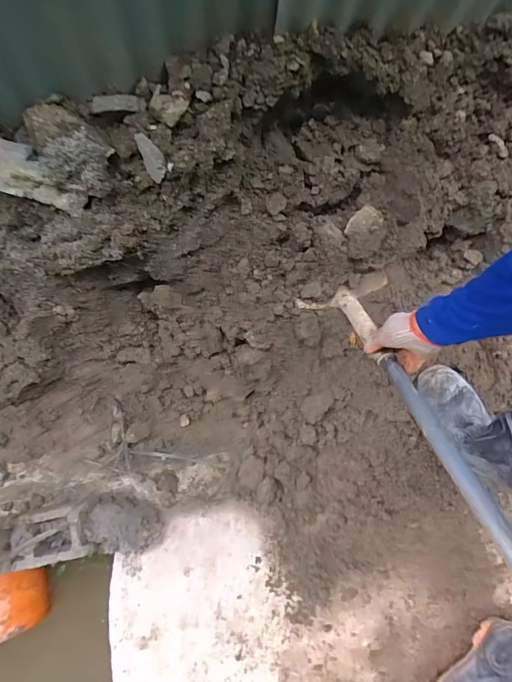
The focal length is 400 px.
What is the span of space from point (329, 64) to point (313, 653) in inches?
48.32

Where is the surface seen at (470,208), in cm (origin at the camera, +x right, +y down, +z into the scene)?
(48.7, -30.1, 91.1)

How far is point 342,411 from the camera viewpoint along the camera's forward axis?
1.02 metres

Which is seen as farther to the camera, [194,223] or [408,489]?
[408,489]

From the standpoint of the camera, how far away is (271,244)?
887 millimetres

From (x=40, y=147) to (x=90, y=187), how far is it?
0.12 meters

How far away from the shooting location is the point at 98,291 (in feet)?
3.19

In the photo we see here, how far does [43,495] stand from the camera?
1078mm

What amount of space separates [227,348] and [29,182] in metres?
0.54

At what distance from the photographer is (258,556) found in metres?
0.95

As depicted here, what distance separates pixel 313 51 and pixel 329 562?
1062 millimetres

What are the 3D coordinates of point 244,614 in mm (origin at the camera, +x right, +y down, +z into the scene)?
(-25, 604, 885)

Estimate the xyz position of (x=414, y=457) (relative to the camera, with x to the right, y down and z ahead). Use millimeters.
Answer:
(393, 290, 993)

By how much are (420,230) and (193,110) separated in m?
0.54

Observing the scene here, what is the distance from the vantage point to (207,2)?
0.82 meters

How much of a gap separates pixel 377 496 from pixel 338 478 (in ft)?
0.34

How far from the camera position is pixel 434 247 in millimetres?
1017

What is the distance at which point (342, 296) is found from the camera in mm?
907

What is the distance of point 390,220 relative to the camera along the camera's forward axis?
91.7 centimetres

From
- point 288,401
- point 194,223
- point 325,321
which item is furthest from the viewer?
point 288,401

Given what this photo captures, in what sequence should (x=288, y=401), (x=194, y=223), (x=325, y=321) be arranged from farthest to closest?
(x=288, y=401), (x=325, y=321), (x=194, y=223)

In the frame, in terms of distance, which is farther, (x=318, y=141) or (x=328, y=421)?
(x=328, y=421)

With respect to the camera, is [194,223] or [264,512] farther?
[264,512]
